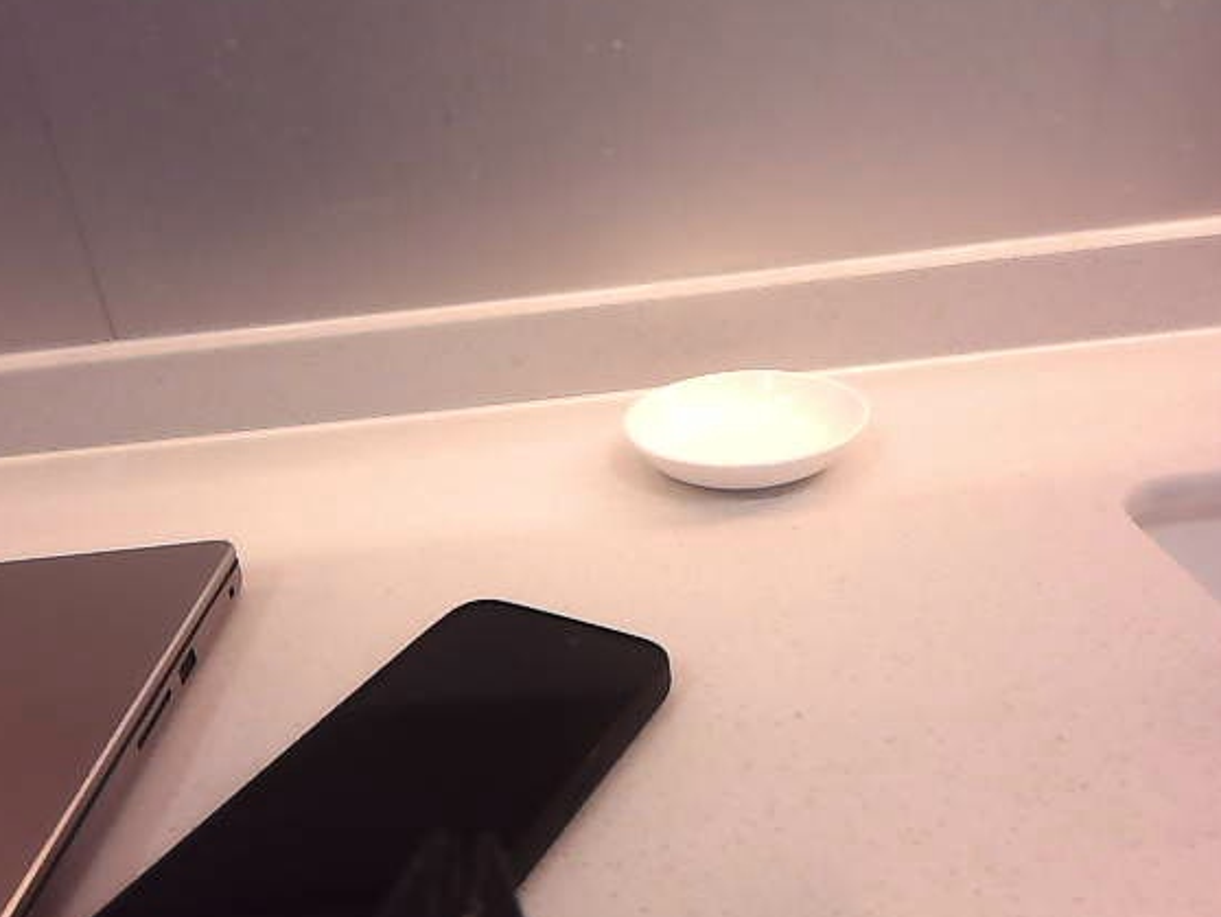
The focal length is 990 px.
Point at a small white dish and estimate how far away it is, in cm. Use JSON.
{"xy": [747, 427], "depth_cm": 44.6}
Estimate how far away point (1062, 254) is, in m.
0.486
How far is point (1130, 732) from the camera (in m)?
0.260
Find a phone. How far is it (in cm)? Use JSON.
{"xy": [394, 813], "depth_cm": 24.9}
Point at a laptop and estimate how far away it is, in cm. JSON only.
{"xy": [1, 714], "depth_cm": 28.6}
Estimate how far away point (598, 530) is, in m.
0.390
